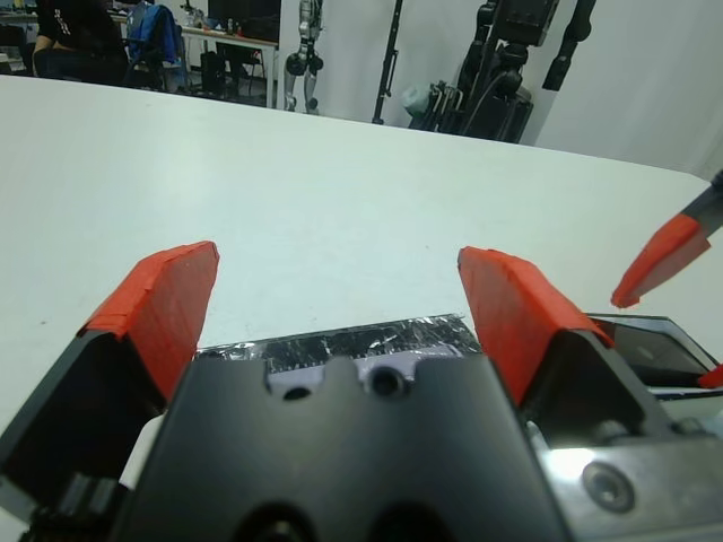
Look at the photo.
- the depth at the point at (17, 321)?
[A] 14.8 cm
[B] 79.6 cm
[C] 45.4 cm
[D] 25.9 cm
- A
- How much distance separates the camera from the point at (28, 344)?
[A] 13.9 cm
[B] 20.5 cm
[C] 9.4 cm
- A
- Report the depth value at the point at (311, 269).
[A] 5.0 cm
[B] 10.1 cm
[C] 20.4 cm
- C
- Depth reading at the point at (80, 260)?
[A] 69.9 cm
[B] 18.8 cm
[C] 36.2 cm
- B
